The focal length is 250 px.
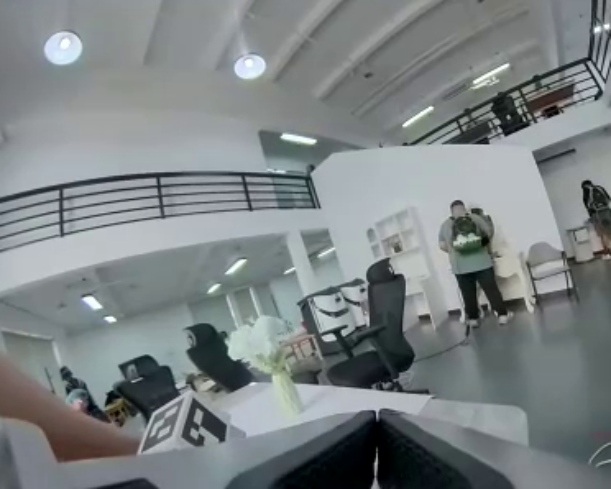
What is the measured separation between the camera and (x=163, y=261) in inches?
158.66

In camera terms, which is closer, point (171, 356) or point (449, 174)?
point (449, 174)

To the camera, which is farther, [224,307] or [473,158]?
[224,307]

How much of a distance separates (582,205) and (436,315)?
4157mm

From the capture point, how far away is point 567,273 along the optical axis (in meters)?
2.080

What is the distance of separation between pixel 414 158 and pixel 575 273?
3581 mm

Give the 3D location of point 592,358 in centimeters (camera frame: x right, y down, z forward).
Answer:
(199.0, 76.7, 87.8)

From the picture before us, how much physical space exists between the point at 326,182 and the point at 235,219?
1984mm

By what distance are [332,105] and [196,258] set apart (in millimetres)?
5412

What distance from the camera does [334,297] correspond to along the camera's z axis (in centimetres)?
404.9

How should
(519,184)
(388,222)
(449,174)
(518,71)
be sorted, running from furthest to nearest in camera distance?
(518,71) → (388,222) → (449,174) → (519,184)

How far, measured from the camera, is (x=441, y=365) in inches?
78.18

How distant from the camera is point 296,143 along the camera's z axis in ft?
22.155

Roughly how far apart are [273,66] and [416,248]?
4.992 meters

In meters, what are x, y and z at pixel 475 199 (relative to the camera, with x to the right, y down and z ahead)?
(2.397, -0.746, 3.050)

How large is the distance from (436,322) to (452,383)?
73.72 inches

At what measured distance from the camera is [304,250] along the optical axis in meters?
4.782

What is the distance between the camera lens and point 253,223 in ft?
13.989

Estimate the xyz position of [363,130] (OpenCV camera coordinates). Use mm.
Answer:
(1614, -3525, 7273)

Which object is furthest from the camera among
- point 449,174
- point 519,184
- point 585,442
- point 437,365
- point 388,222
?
point 388,222

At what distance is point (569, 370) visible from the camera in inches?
36.87

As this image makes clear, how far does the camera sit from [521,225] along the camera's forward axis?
2.584 meters

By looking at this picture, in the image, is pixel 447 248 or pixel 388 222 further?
pixel 388 222
